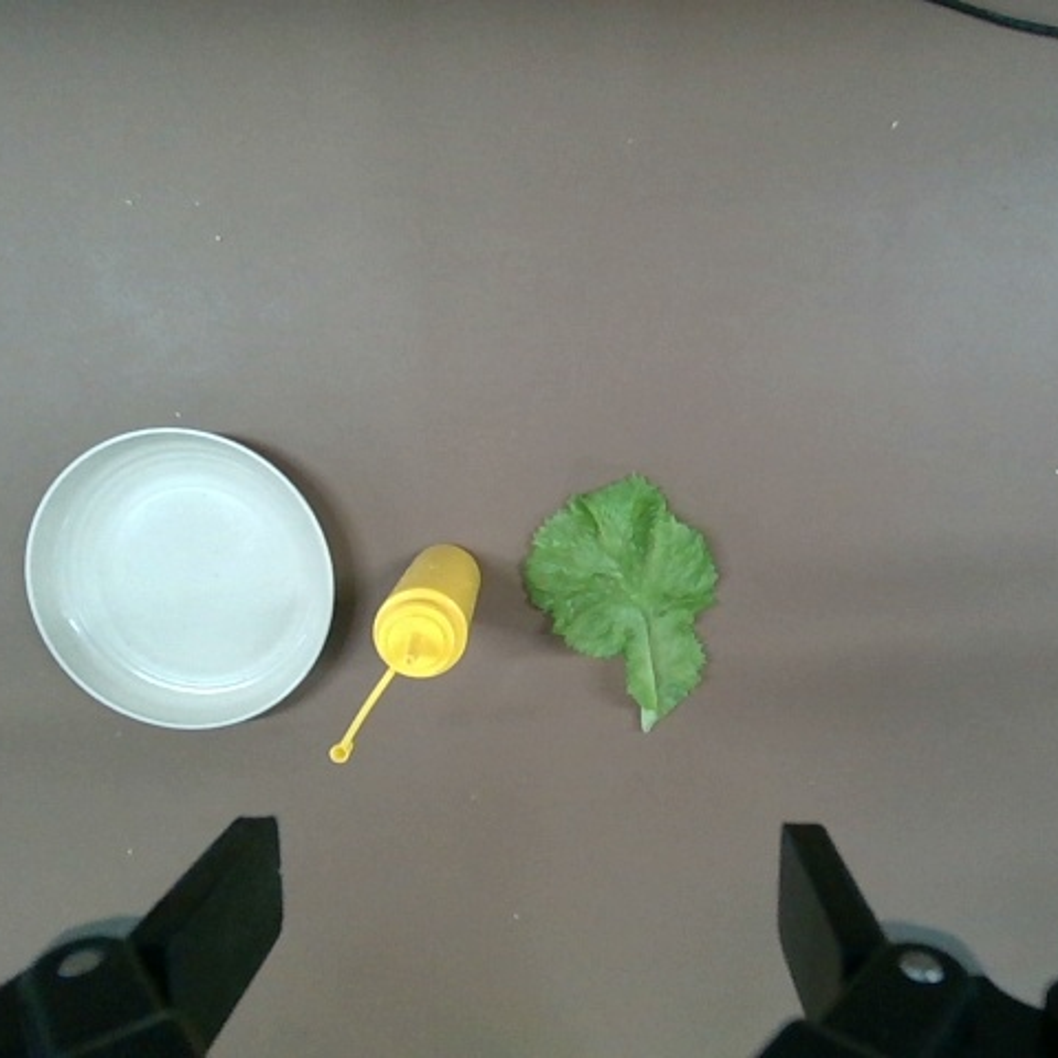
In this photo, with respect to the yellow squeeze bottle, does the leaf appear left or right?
right

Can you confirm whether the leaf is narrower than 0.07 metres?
nope

